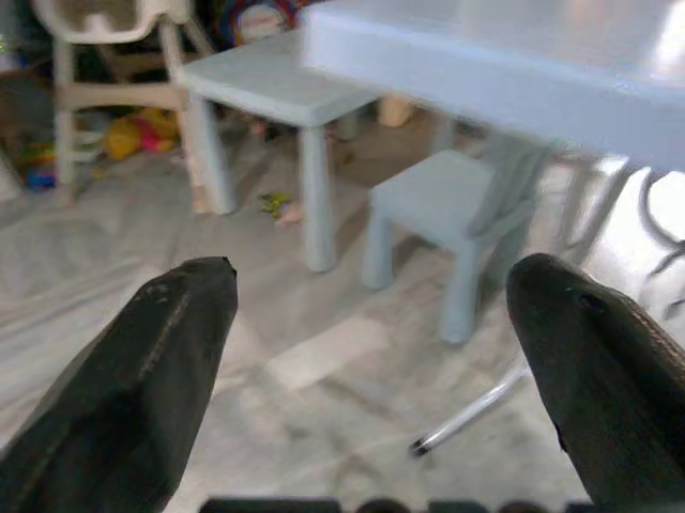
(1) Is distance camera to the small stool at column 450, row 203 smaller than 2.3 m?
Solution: Yes.
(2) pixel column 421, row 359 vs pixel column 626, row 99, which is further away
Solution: Pixel column 421, row 359.
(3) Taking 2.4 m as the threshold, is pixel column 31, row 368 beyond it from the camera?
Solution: No.
